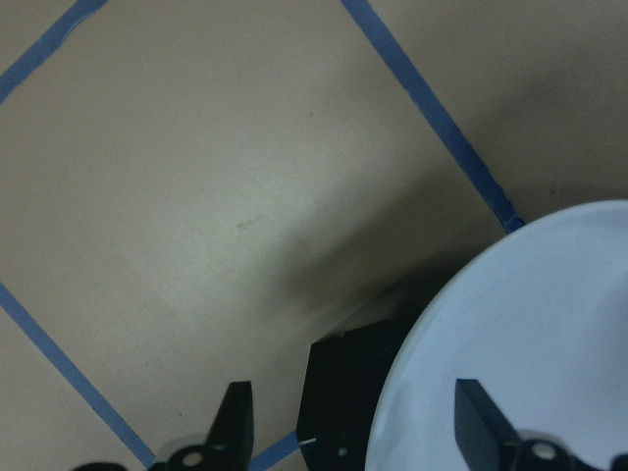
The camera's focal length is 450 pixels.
1. Compute the norm of the vector from the spot at pixel (183,270) to the spot at pixel (139,221). In centimetres, please. Leave out the unit.
3.2
2. What's the depth to the spot at pixel (67,341), in centimetres? Leave out the unit.
24.2
3. Distance of the spot at pixel (500,19) from camera < 9 centimetres? Yes or no?
no
4. Tell me the distance from the viewpoint to the spot at pixel (581,31). In centimetres, please. Leave out the unit.
20.7
5. From this vantage point, how far off is the spot at pixel (350,140), in centimetres? Leave out the unit.
21.6
